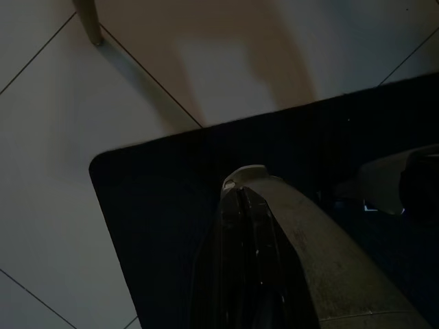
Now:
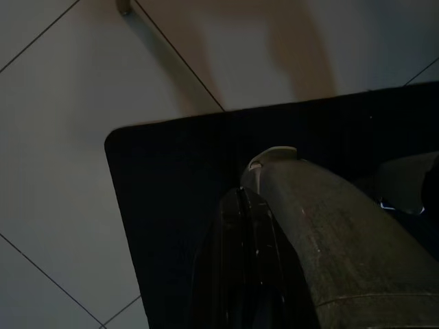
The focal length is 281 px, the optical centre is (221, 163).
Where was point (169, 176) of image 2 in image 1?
[154, 196]
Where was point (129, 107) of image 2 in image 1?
[110, 133]
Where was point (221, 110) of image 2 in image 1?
[199, 127]
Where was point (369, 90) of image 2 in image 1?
[344, 93]
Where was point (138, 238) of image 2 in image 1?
[130, 260]
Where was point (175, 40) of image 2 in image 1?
[149, 64]
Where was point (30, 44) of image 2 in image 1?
[11, 82]
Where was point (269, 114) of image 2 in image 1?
[247, 126]
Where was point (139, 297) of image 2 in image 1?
[136, 318]
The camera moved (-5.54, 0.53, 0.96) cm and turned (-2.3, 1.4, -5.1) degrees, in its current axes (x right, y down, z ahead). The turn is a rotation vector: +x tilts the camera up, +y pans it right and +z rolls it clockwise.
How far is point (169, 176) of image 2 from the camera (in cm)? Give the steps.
Same point in image 1: (154, 196)
Lens distortion: small
Corrected for the turn = (154, 196) rotated by (2.3, -1.4, 5.1) degrees = (145, 178)
Parallax in x = 145 - 169 = -24 px
Pixels from centre = 145 - 221 = -76 px
Depth = (focal length * move right - pixels from centre * move ahead) / parallax = (281 * (-5.54) - (-76) * 0.96) / (-24) = (-1556.74 - (-72.96)) / (-24) = -1483.78 / (-24) = 61.8 cm
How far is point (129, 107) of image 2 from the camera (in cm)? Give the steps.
Same point in image 1: (110, 133)
Lens distortion: small
Corrected for the turn = (110, 133) rotated by (2.3, -1.4, 5.1) degrees = (105, 111)
Parallax in x = 105 - 129 = -24 px
Pixels from centre = 105 - 221 = -116 px
Depth = (focal length * move right - pixels from centre * move ahead) / parallax = (281 * (-5.54) - (-116) * 0.96) / (-24) = (-1556.74 - (-111.36)) / (-24) = -1445.38 / (-24) = 60.2 cm
